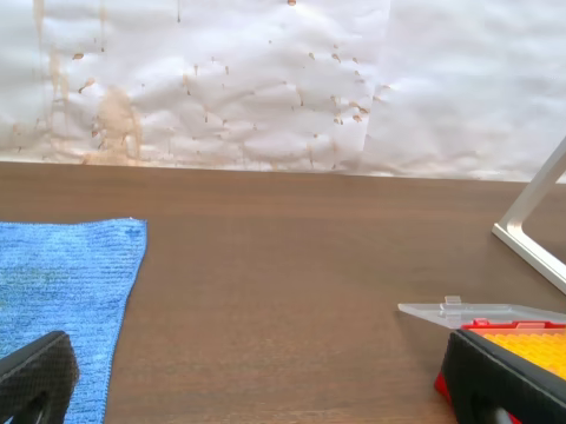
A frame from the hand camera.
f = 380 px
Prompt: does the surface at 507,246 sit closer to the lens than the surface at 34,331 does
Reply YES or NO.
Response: NO

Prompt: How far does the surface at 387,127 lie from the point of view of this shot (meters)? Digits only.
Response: 0.645

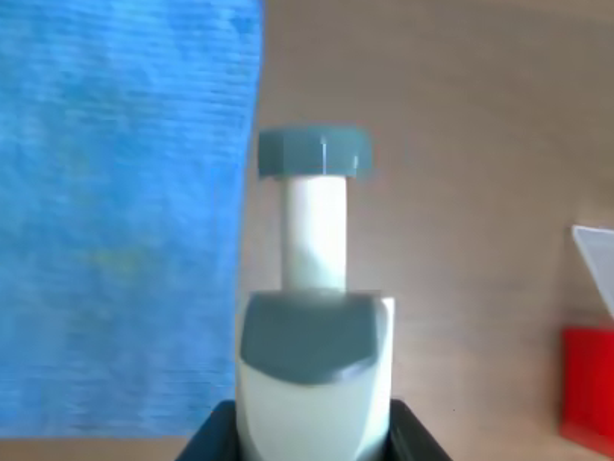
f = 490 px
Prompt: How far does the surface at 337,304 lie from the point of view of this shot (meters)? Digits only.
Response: 0.081

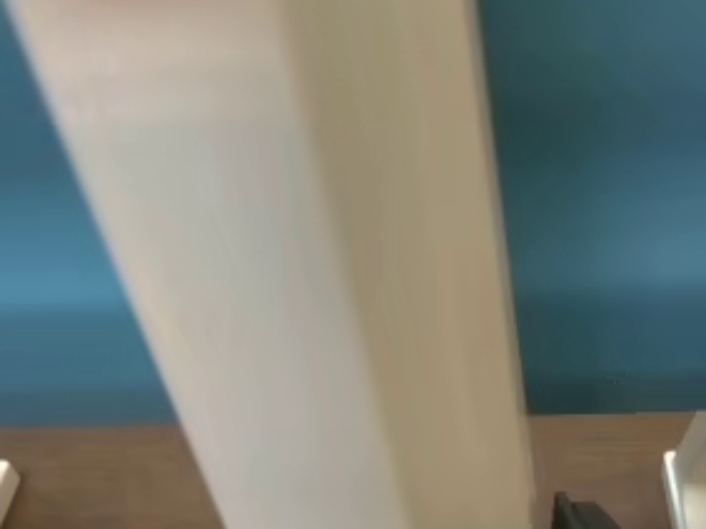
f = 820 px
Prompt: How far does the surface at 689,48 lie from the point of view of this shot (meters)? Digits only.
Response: 0.071

